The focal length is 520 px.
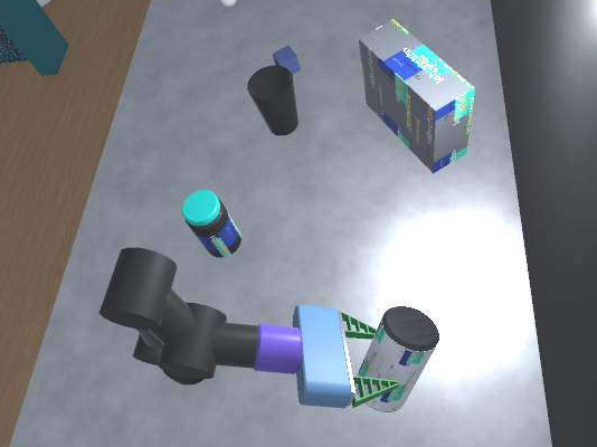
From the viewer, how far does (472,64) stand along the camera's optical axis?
3.212 ft

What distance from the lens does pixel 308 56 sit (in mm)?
1077

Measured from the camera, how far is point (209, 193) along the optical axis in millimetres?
793

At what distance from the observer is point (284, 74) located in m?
0.926

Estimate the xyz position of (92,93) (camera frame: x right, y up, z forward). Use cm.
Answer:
(-95.8, 60.5, 239.3)

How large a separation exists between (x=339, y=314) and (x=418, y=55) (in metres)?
0.425

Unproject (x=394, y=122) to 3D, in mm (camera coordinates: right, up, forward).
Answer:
(165, 174, 908)

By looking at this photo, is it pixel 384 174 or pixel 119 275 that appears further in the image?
pixel 384 174

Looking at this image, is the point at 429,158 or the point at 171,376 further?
the point at 429,158

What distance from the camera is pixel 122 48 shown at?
2.513m

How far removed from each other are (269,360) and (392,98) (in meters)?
0.495

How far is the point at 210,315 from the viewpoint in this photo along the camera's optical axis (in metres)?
0.564

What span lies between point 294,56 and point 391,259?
46.8 cm

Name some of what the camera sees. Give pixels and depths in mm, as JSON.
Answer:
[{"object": "cup", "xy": [276, 107], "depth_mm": 906}, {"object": "jar", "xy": [211, 224], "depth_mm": 786}, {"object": "can", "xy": [398, 354], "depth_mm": 567}, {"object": "box", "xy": [416, 95], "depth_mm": 775}]

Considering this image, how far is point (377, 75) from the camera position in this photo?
86.4 centimetres

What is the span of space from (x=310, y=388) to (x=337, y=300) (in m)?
0.267

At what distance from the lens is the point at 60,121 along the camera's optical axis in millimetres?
2340

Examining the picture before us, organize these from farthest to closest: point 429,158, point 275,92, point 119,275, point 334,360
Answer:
point 275,92, point 429,158, point 334,360, point 119,275
